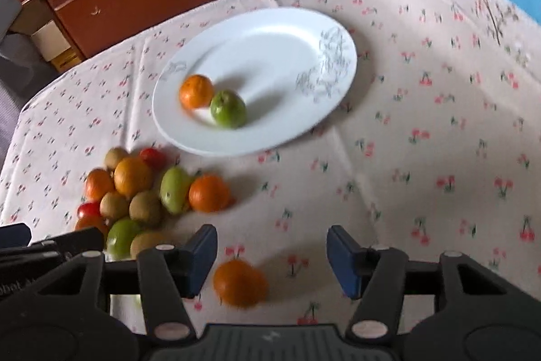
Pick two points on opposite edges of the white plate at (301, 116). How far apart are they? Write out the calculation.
True size ≈ 20.3 cm
Edges: (155, 125), (352, 39)
Apparent size = sqrt((352 - 155)^2 + (125 - 39)^2) = 215 px
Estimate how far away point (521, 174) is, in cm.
19.0
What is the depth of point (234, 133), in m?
0.276
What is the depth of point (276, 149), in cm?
26.5
